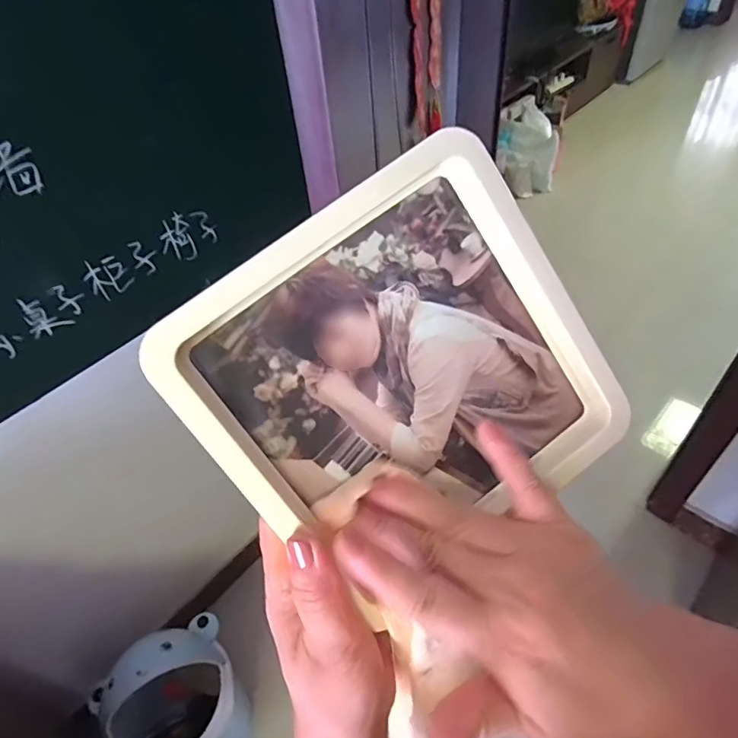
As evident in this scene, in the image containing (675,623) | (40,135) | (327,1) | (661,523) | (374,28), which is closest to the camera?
(675,623)

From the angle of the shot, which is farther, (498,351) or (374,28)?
(374,28)

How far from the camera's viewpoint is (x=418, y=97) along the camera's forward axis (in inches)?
30.63

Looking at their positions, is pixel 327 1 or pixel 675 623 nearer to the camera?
pixel 675 623

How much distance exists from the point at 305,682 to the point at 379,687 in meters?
0.04

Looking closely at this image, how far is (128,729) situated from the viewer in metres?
0.99

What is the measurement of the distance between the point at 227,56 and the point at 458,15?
54.4 cm

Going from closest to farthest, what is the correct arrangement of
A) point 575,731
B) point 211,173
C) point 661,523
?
point 575,731 < point 211,173 < point 661,523

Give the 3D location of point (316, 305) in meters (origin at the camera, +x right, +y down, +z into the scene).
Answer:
(-0.024, -0.029, 0.232)

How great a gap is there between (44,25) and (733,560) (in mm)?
1852

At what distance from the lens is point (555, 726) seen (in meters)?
0.20

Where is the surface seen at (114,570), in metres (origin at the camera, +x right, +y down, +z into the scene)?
(-0.600, 0.475, 1.180)

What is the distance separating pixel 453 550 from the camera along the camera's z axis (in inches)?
8.82

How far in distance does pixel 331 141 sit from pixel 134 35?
46.0 cm

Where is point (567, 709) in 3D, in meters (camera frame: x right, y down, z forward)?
(0.079, 0.136, 0.199)

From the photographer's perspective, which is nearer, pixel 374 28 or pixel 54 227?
pixel 374 28

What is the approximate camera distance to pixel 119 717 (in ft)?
3.28

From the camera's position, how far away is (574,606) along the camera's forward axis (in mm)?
210

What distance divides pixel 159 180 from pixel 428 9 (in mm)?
497

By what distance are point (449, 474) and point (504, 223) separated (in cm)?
12.6

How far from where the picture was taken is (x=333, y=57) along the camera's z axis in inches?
18.00

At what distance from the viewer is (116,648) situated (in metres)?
1.15

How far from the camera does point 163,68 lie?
760 mm
